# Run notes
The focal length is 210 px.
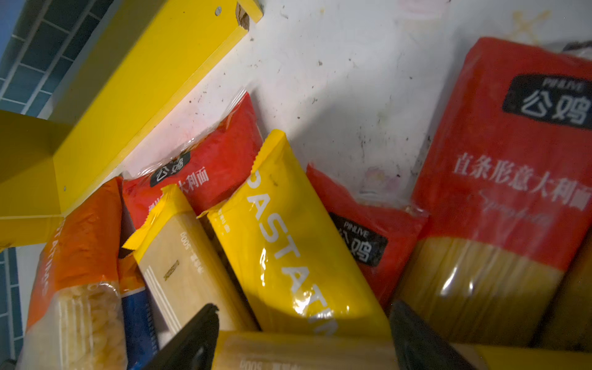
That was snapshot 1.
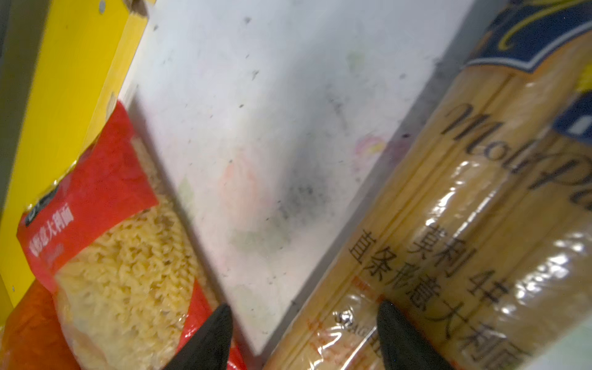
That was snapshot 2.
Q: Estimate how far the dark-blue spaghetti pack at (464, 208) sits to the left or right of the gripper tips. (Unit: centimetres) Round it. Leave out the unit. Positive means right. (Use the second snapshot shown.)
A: +5
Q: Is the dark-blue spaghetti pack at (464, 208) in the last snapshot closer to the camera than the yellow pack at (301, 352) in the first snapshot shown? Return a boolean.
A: True
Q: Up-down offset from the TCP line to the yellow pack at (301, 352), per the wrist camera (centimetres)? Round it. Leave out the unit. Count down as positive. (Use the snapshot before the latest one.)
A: +3
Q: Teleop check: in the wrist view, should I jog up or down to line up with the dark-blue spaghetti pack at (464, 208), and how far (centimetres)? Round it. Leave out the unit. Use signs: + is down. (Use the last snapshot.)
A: -5
